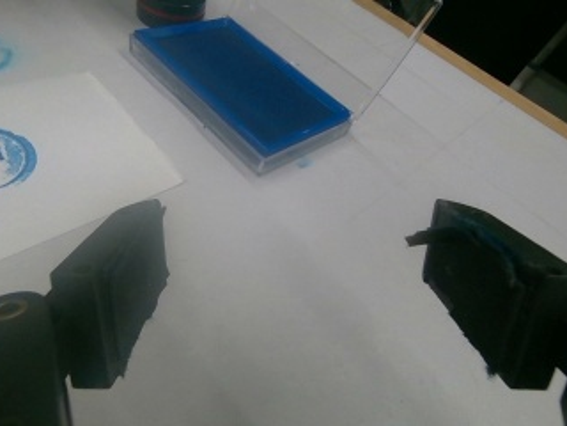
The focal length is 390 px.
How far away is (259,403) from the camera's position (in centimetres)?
14.3

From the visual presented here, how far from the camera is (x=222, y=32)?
0.28m

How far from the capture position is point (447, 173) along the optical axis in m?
0.28

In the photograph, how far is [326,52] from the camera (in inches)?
13.68

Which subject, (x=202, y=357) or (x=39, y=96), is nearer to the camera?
(x=202, y=357)

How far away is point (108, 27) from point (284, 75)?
0.13 m

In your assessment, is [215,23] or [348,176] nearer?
[348,176]

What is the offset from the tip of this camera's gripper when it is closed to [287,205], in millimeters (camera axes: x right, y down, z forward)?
(-1, -11, 100)

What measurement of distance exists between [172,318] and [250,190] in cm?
8.4

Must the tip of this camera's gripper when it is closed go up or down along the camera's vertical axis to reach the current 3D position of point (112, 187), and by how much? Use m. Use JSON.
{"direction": "up", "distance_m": 0.019}

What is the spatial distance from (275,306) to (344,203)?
0.273 ft

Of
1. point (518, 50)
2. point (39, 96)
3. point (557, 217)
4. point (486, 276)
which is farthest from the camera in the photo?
point (518, 50)

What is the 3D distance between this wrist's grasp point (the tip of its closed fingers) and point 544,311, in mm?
61

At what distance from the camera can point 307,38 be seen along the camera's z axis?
0.35 meters

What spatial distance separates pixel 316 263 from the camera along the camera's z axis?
7.58 inches

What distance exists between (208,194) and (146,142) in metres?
0.05

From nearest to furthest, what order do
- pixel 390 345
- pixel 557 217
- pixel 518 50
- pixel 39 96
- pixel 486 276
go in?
1. pixel 486 276
2. pixel 390 345
3. pixel 39 96
4. pixel 557 217
5. pixel 518 50

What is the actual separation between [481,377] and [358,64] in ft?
0.88

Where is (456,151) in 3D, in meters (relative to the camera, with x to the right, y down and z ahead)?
(0.132, -0.047, 0.302)

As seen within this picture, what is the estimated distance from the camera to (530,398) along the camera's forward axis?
180mm

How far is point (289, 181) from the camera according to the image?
0.22 metres

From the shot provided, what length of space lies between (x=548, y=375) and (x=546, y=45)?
5.595 feet

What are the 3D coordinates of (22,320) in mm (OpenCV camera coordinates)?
(-40, 17, 57)

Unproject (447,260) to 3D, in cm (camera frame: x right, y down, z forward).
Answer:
(4.0, 1.1, 9.5)

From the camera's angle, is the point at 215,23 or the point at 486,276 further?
the point at 215,23

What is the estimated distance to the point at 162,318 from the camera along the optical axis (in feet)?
0.50

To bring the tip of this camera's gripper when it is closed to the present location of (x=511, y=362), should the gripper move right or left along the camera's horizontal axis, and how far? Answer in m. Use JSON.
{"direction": "right", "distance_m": 0.041}
